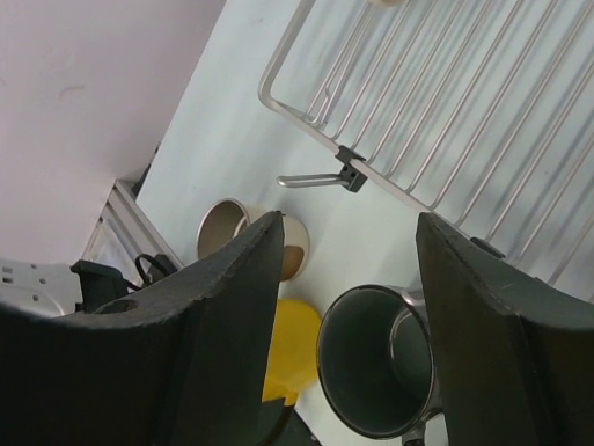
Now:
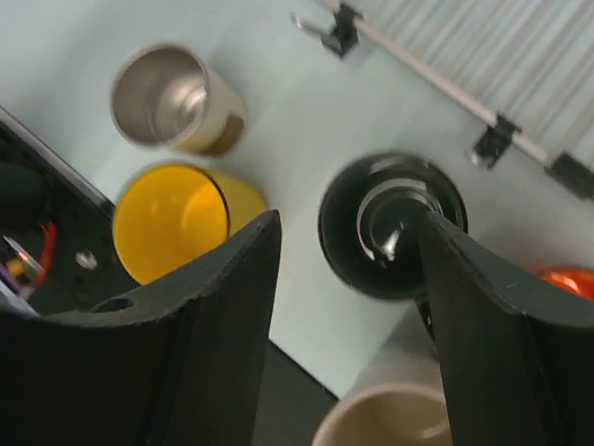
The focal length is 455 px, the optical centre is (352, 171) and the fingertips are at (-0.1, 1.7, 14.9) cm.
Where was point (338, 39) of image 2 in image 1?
[347, 178]
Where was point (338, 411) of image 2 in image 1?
out of view
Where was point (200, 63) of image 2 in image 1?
[242, 207]
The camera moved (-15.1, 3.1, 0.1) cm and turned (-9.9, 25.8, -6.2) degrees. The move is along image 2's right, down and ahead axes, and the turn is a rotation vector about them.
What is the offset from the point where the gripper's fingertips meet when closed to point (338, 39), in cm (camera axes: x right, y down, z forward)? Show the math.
Match in image 1: (347, 178)
Lens distortion: small
Corrected for the turn = (347, 178) rotated by (9.9, -25.8, 6.2) degrees = (128, 81)
Disparity in x = 128 - 338 = -210 px
Pixels from centre = 128 - 352 = -224 px
Depth = (focal length * move right - pixels from centre * move ahead) / disparity = (455 * (-15.1) - (-224) * 0.1) / (-210) = (-6870.5 - (-22.4)) / (-210) = -6848.1 / (-210) = 32.6 cm
Right of the camera = (x - centre x) * depth / focal length = (338 - 352) * 32.6 / 455 = -1.0 cm
Down from the camera = (y - centre y) * depth / focal length = (39 - 171) * 32.6 / 455 = -9.5 cm
From the fingertips = (right, down, depth) - fingertips = (-1.0, -9.5, 32.6) - (-0.1, 1.7, 14.9) = (-0.9, -11.2, 17.7) cm
Is that point where the fingertips would close? no
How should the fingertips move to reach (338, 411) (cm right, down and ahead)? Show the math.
Match in image 1: out of view, so can't triangulate
Depth by eye ≈ 22.4 cm
Right of the camera = (x - centre x) * depth / focal length = (338 - 352) * 22.4 / 455 = -0.7 cm
Down from the camera = (y - centre y) * depth / focal length = (411 - 171) * 22.4 / 455 = 11.8 cm
From the fingertips = (right, down, depth) - fingertips = (-0.7, 11.8, 22.4) - (-0.1, 1.7, 14.9) = (-0.6, 10.1, 7.5) cm
Is that point where the fingertips would close? no
